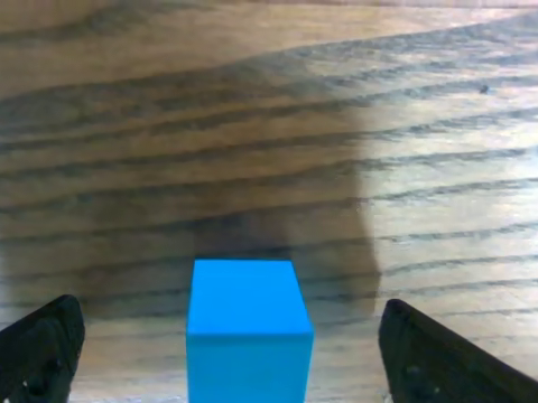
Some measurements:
### What depth would a depth sensor at the camera report for the blue cube, in mm? Just the number.
73

### How far must I translate sideways so my jaws align with the blue cube, in mm? Just the number. Use signs: + is right.
+4

